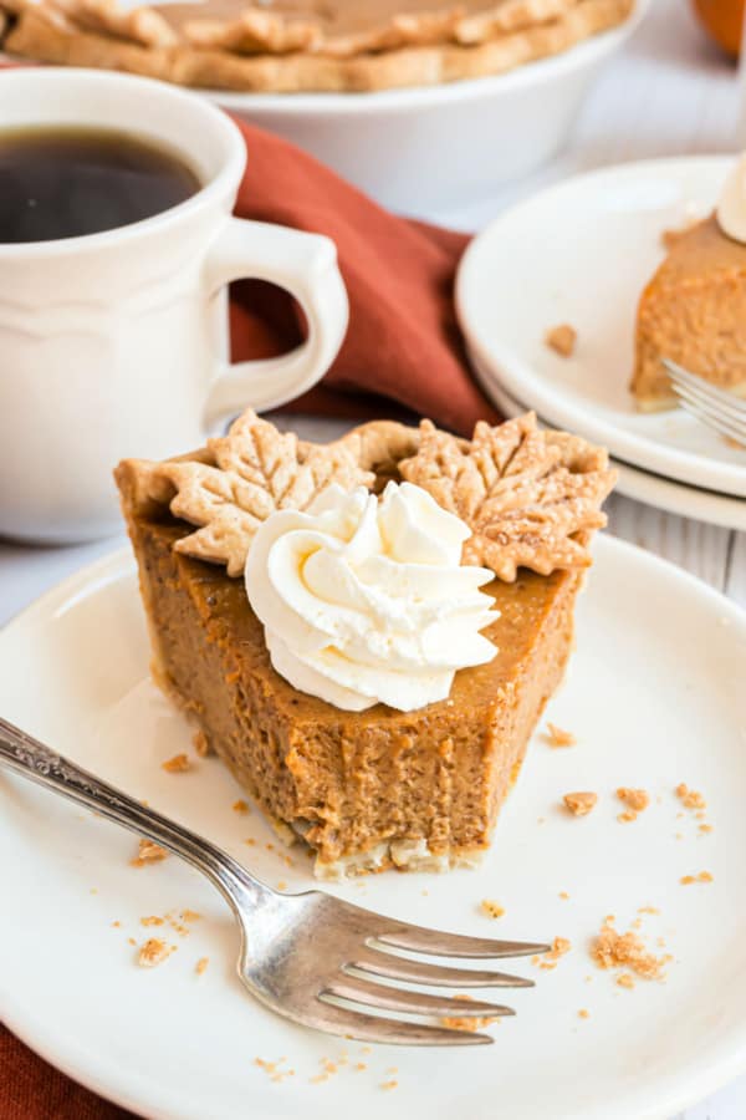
### is the whipped cream swirl at (369, 599) thinner than 3 in across
Options: No | Yes
Yes

### Any idea how far the whipped cream swirl at (369, 599) is from the pie crumb at (626, 953)?
Options: 12.4 in | 6.4 in | 3.3 in
3.3 in

### how long is the thing, the pie crumb at (626, 953)
0.6 in

### Compare the depth of the rust orange napkin at (378, 293) and the whipped cream swirl at (369, 599). Which is farther?
Options: the rust orange napkin | the whipped cream swirl
the rust orange napkin

